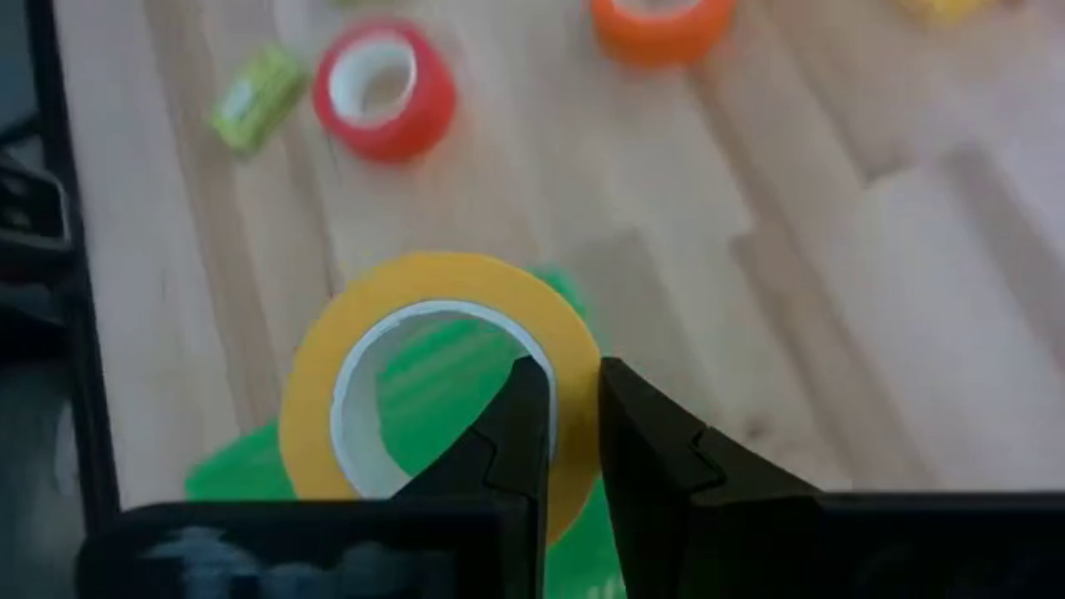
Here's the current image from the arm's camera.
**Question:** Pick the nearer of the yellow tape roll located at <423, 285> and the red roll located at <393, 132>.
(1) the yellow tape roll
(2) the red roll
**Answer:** 1

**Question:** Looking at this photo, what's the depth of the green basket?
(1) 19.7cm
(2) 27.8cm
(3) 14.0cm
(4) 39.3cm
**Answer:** 1

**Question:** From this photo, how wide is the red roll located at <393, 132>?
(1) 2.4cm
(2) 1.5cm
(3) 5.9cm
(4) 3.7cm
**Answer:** 3

